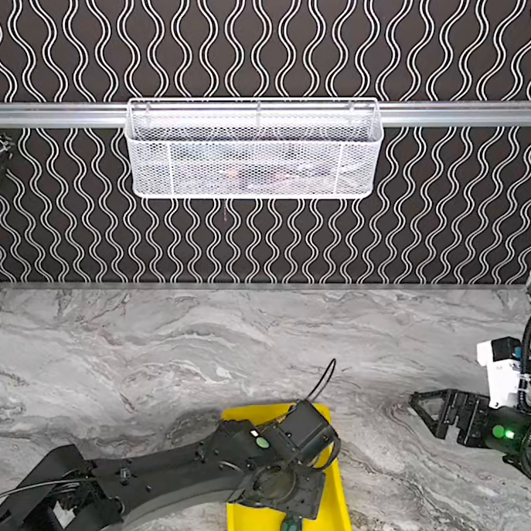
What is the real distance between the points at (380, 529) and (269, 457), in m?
0.369
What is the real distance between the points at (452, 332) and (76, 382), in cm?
74.4
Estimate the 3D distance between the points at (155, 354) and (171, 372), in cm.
5.5
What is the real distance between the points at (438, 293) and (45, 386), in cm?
82.4
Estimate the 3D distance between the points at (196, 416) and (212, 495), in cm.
44.3
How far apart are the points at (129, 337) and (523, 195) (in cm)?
80.8
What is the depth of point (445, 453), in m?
0.985
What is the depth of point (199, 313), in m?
1.197
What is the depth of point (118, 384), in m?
1.078
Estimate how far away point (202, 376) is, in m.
1.083
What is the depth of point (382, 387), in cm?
107.2
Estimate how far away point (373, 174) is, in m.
0.930
